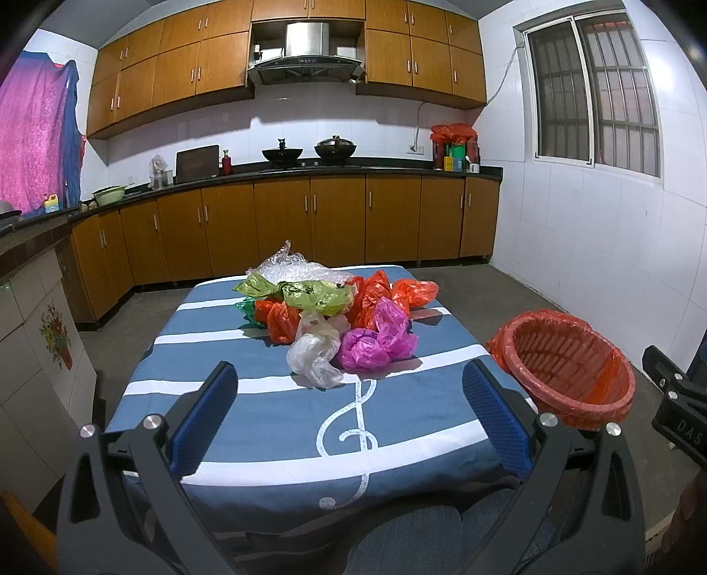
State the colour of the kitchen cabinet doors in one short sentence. The kitchen cabinet doors are brown.
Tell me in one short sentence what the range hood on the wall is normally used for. It is normally used to draw away smoke, steam and smells from cooking.
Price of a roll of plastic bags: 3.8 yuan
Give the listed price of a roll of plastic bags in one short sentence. A roll of plastic bags costs 3.8 yuan.
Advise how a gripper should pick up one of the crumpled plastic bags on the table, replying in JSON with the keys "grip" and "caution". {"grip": "Pinch a raised fold of the bag and lift it slowly", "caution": "Avoid catching neighbouring bags or the tablecloth, and do not tear the thin plastic"}
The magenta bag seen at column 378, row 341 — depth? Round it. approximately 14 inches
